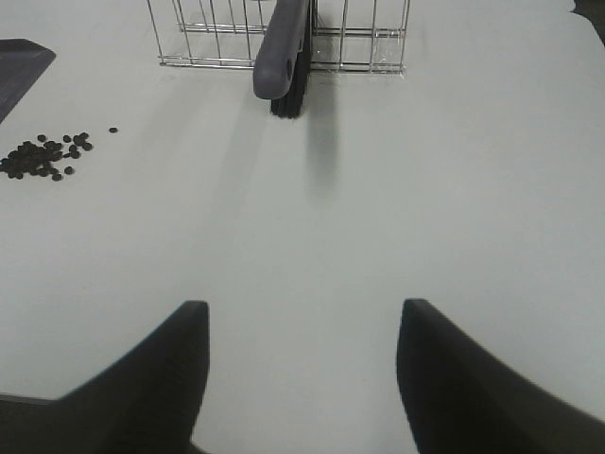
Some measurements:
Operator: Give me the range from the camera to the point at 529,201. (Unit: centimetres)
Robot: 43.9 centimeters
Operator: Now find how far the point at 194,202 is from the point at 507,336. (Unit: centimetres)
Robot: 28.8 centimeters
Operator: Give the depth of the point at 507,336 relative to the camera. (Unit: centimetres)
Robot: 35.7 centimeters
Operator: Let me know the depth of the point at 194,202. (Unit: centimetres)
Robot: 44.4 centimeters
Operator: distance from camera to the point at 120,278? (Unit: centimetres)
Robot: 39.4 centimeters
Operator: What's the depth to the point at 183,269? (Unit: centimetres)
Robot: 39.8 centimeters
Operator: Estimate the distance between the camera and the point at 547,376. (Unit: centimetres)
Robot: 33.8 centimeters
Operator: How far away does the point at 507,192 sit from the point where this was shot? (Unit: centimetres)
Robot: 44.6 centimeters
